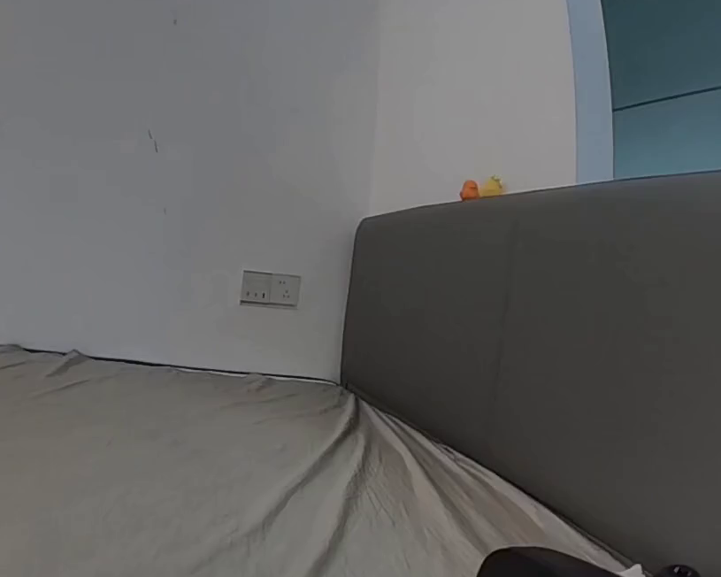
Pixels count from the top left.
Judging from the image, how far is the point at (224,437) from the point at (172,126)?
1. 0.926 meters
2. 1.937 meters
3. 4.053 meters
1

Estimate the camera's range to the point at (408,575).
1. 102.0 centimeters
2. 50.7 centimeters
2

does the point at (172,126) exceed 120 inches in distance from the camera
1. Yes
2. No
2

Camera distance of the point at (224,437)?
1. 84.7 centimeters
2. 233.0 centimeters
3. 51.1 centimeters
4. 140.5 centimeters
1

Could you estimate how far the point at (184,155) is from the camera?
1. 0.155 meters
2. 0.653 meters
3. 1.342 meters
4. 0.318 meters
3

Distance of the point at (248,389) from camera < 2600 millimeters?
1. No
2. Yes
2

